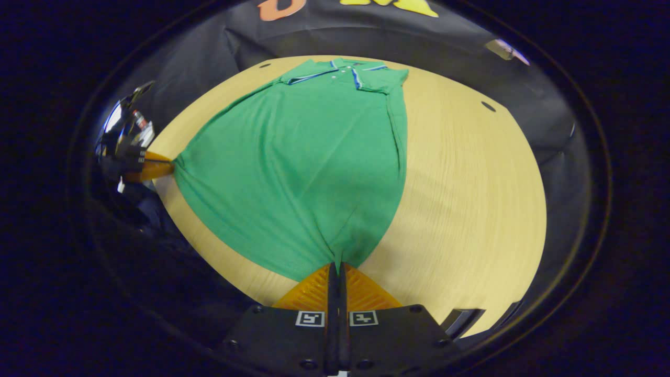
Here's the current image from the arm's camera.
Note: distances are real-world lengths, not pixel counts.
Input: What's the distance between the spot at (384,139) and the spot at (415,195)? No need to be exact.
Output: 9 centimetres
Input: What's the distance between the spot at (296,167) and the spot at (312,74)? No need to be exact.
Output: 34 centimetres
Input: What's the distance between the spot at (294,167) and the spot at (252,274)? No need to be exact.
Output: 14 centimetres
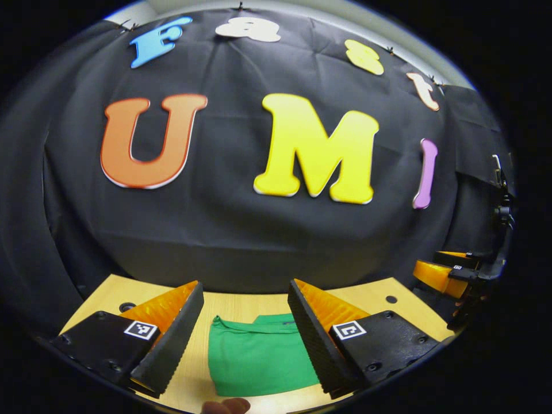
Input: What's the distance between the spot at (263,281) and the spot at (401,184)? No need to be exact.
Output: 54 centimetres
Input: What's the distance between the spot at (387,256) and the spot at (257,177)? No need to be exact.
Output: 56 centimetres
Input: What's the distance between the spot at (244,347) and the spot at (123,180)? No need to be exact.
Output: 53 centimetres
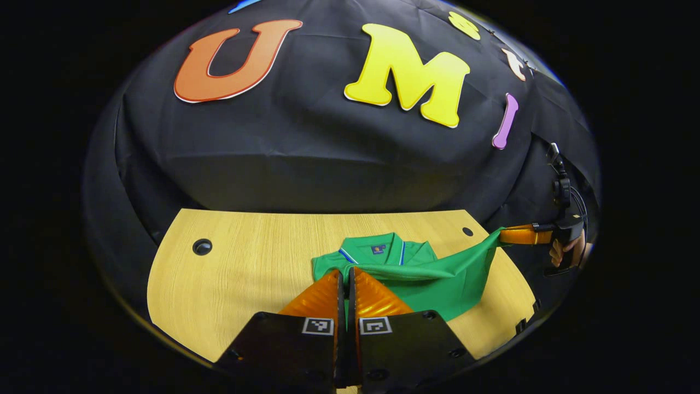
Input: What's the distance between the spot at (388,126) and the spot at (220,142)? No need to be exact.
Output: 38 centimetres
Input: What's the distance between the spot at (324,161) and the spot at (234,104)? No need to be exact.
Output: 25 centimetres
Input: What's the distance between the spot at (345,71) and the spot at (486,172)? No need to be exact.
Output: 64 centimetres
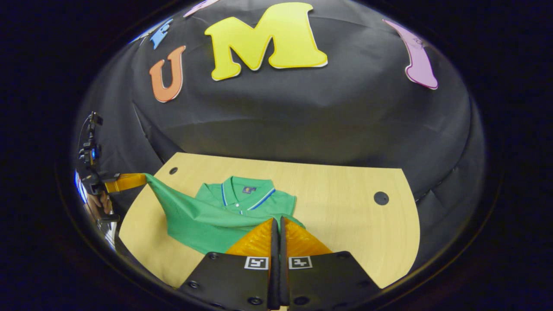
Input: What's the distance between the spot at (363,233) and the spot at (377,233)? No need to be exact.
Output: 4 centimetres
Input: What's the distance between the spot at (329,183) and the spot at (306,237)? No need to be exact.
Output: 34 centimetres
Input: What's the distance between the spot at (252,94) and the spot at (344,99)? No need to be exact.
Output: 25 centimetres
